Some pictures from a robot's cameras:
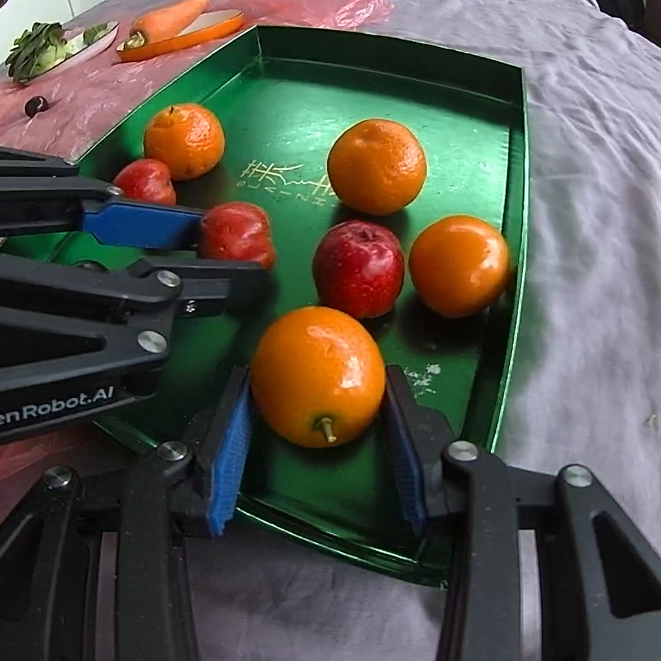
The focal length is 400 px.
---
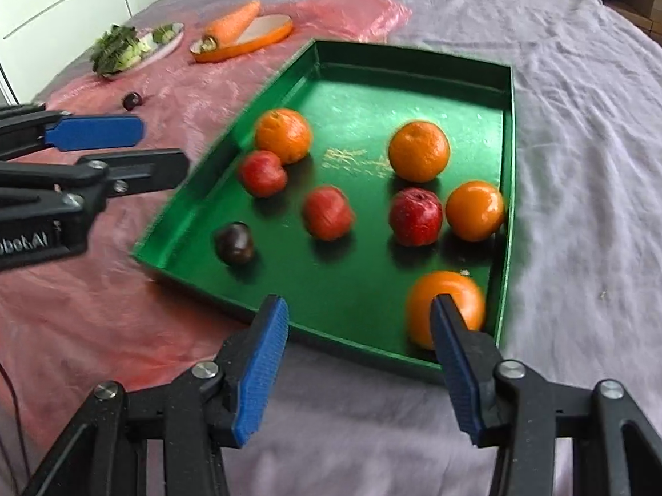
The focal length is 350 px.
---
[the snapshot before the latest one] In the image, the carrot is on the left.
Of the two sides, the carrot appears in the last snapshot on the left.
